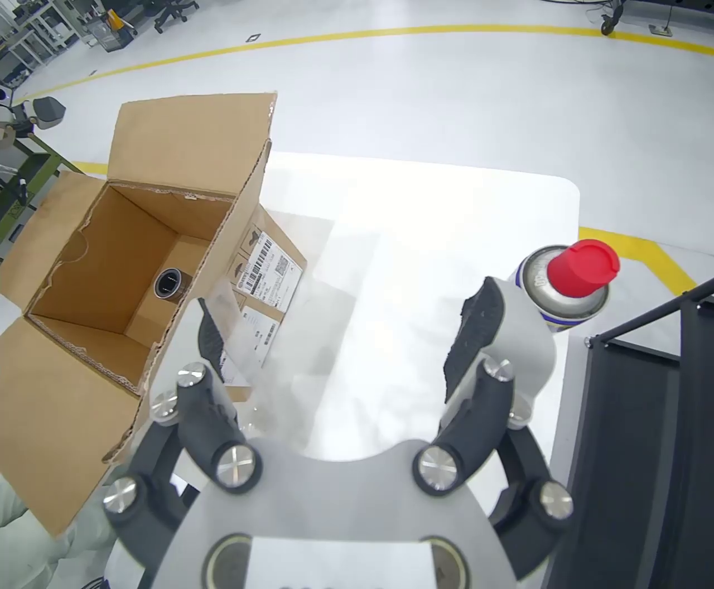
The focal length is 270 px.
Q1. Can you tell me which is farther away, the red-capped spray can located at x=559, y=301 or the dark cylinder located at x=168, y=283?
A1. dark cylinder

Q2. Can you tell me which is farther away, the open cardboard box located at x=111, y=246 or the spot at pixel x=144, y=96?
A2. spot at pixel x=144, y=96

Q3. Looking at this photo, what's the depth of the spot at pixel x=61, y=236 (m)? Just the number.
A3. 0.379

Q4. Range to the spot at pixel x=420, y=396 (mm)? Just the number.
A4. 335

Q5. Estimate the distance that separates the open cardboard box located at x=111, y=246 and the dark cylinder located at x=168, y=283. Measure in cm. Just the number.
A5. 13.1

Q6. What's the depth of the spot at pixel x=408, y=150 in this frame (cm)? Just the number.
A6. 135.6

